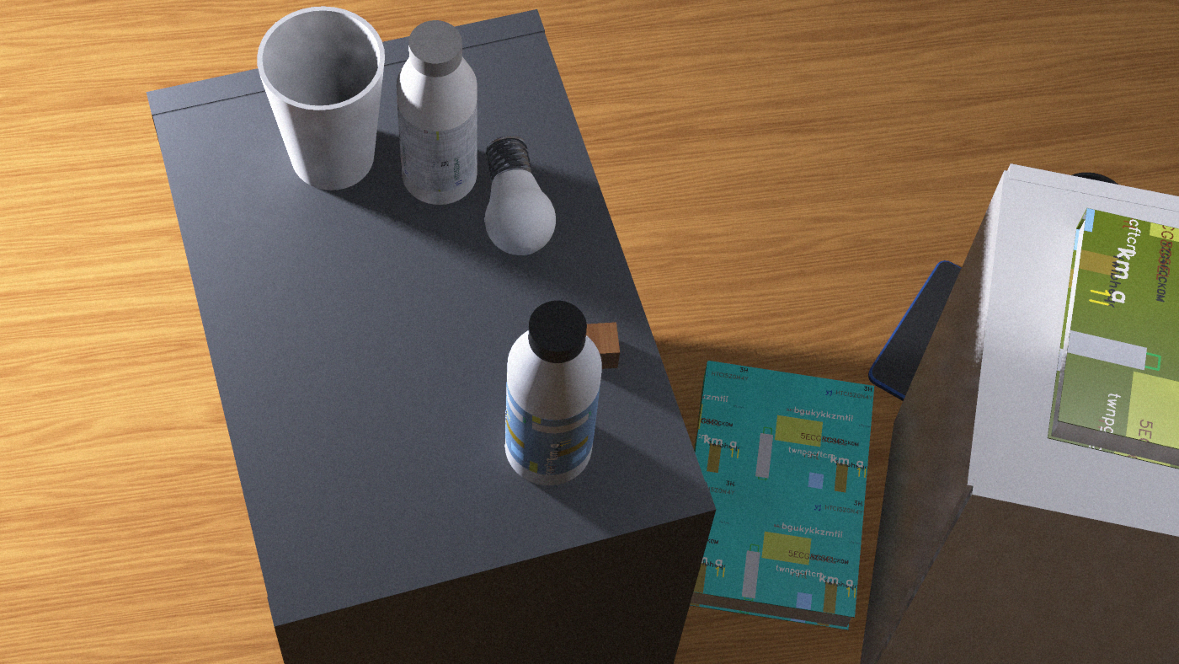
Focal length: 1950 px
What's the z-distance of the cup at (324,75) from the camera in centimeters? Answer in JSON.

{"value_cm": 118.8}

What's the straight distance from the cup at (324,75) over to the bottle at (552,396) in centimeters? Answer in JSON.

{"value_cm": 28.9}

Out of the spot at pixel (278,451) and the spot at pixel (896,343), which is closer in? Answer in JSON.

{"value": "spot at pixel (278,451)"}

What is the distance between the camera and the bulb at (516,200) in centimeters? Answer in JSON.

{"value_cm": 115.8}

